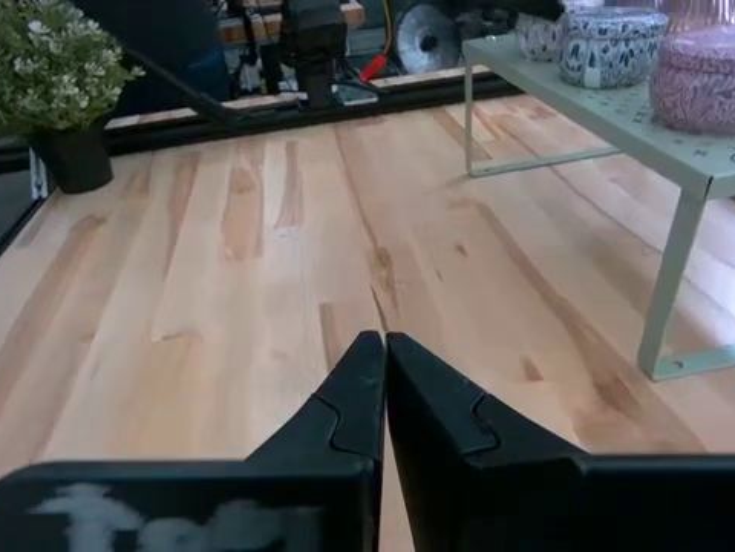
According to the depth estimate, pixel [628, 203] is 47.7cm from the camera.
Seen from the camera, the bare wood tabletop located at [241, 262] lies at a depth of 45.2cm.
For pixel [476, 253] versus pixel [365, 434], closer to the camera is pixel [365, 434].
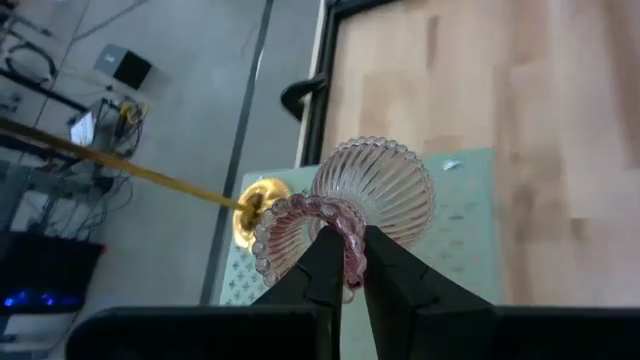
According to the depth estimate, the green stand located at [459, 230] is 19.7cm from the camera.
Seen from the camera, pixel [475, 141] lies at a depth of 34.7cm.
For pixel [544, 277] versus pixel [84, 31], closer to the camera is pixel [544, 277].
